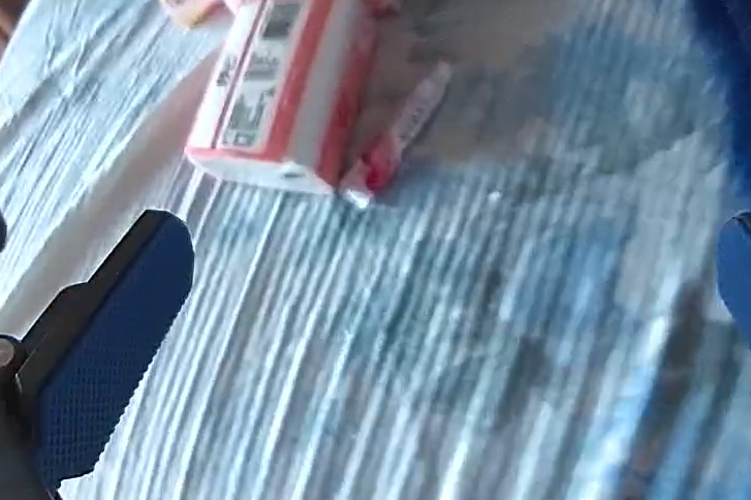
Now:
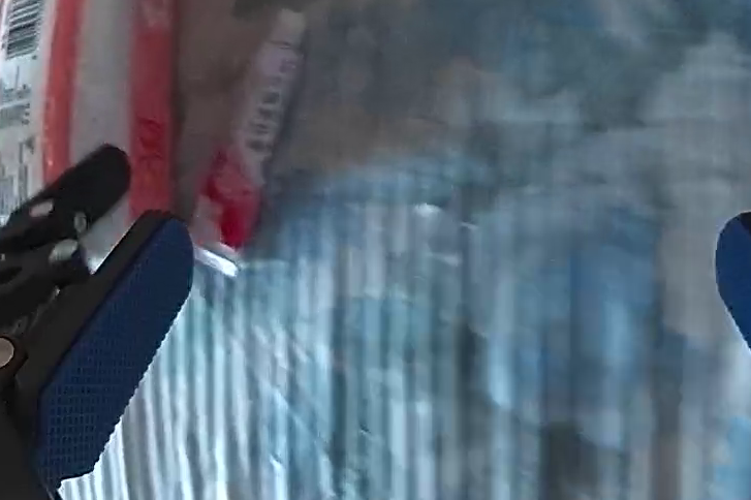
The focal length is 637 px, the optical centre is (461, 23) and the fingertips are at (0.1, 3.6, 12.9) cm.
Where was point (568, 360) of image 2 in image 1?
[551, 301]
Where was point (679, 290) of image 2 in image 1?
[629, 277]
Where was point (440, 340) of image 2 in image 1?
[479, 272]
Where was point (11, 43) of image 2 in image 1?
[268, 32]
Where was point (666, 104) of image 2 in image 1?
[653, 168]
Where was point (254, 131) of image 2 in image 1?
[405, 128]
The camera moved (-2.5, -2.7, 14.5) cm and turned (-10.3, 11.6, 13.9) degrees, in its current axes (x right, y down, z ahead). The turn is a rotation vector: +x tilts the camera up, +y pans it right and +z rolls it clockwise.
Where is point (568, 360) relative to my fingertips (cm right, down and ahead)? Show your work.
Match in image 1: (551, 301)
Lens distortion: large, but it mostly cancels out here
Without the rotation = (551, 301) rotated by (10.3, -11.6, -13.9) degrees = (467, 159)
Disparity in y = 159 - 360 = -201 px
Pixels from centre = 159 - 23 = 136 px
Depth = (focal length × move down - pixels from centre × move ahead) / disparity = (637 × (-2.7) - 136 × 14.5) / (-201) = (-1719.9 - 1972) / (-201) = -3691.9 / (-201) = 18.4 cm
Right of the camera ≈ 3.5 cm
Down from the camera ≈ 10.9 cm
From the fingertips = (right, down, depth) - fingertips = (3.5, 10.9, 18.4) - (0.1, 3.6, 12.9) = (3.4, 7.3, 5.5) cm
Between the fingers? no
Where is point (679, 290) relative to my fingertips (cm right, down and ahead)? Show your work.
Match in image 1: (629, 277)
Lens distortion: large, but it mostly cancels out here
Without the rotation = (629, 277) rotated by (10.3, -11.6, -13.9) degrees = (530, 118)
Disparity in y = 118 - 290 = -172 px
Pixels from centre = 118 - 23 = 95 px
Depth = (focal length × move down - pixels from centre × move ahead) / disparity = (637 × (-2.7) - 95 × 14.5) / (-172) = (-1719.9 - 1377.5) / (-172) = -3097.4 / (-172) = 18.0 cm
Right of the camera ≈ 6.9 cm
Down from the camera ≈ 8.4 cm
From the fingertips = (right, down, depth) - fingertips = (6.9, 8.4, 18.0) - (0.1, 3.6, 12.9) = (6.8, 4.8, 5.1) cm
Between the fingers? no
